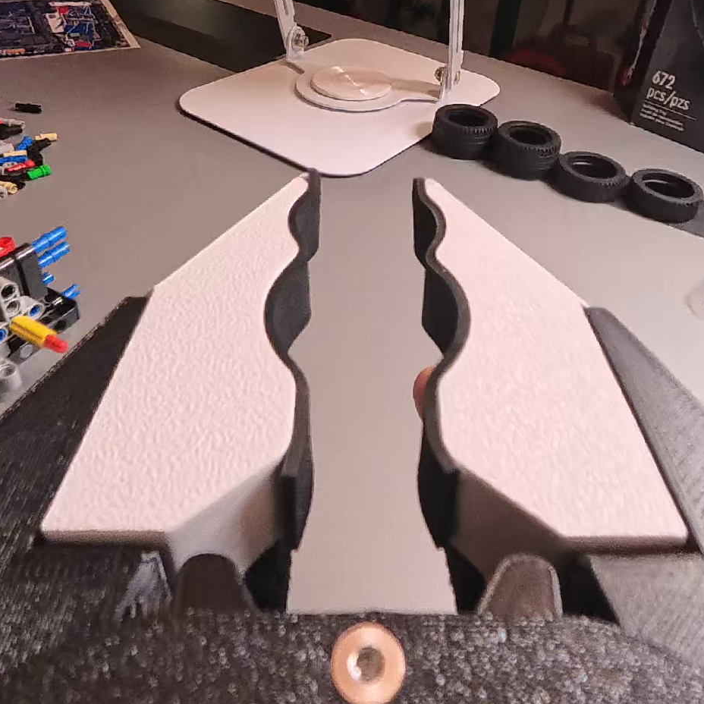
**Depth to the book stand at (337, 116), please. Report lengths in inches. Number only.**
16

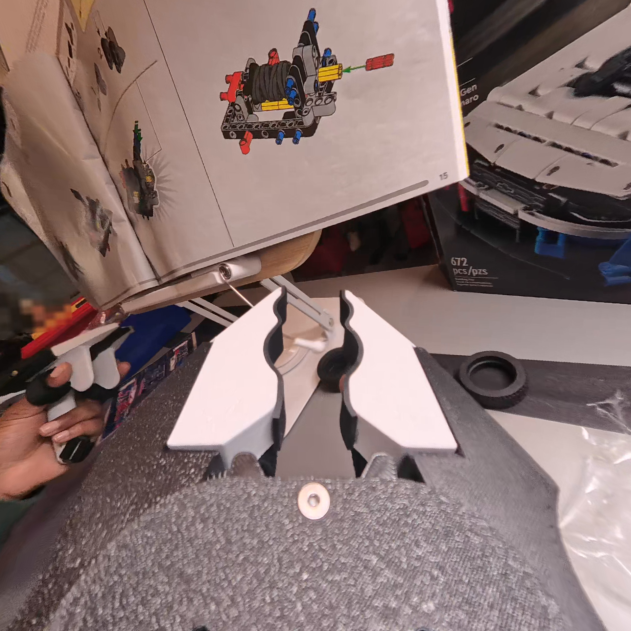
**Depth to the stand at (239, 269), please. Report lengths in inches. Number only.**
7

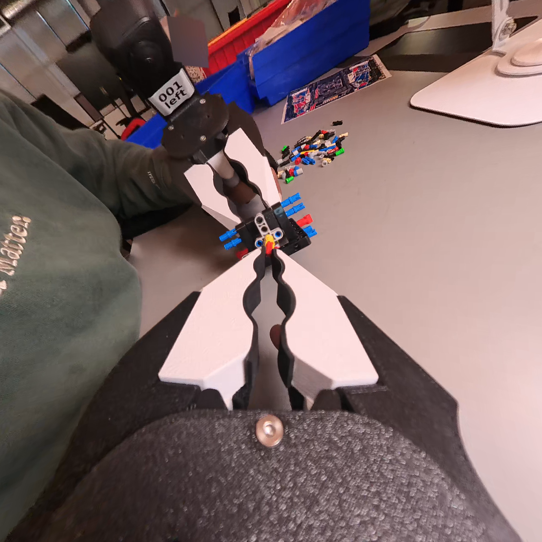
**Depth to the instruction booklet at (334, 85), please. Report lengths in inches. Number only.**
19

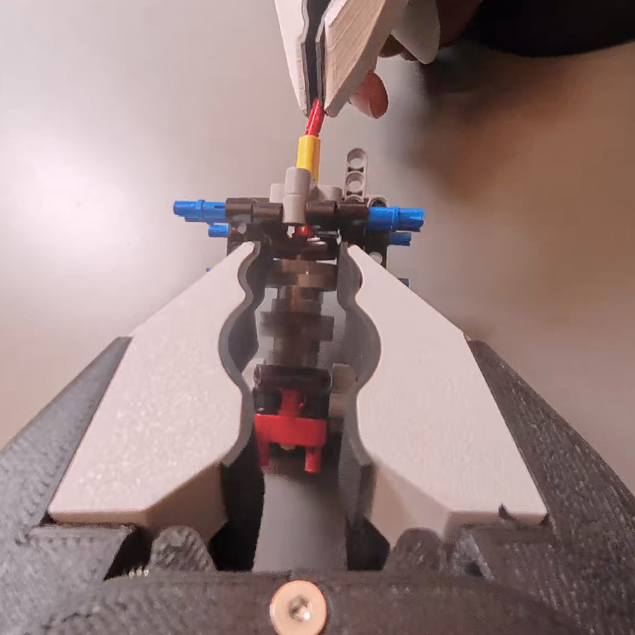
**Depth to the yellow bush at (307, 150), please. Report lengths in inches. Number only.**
6

